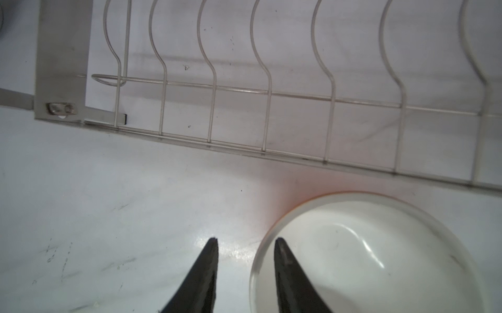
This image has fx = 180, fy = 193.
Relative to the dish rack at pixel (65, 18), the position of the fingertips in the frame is lower.
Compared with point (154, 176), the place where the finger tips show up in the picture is lower.
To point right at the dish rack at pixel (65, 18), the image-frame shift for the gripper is up.
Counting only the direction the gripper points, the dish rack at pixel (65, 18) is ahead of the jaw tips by 8.4 cm.
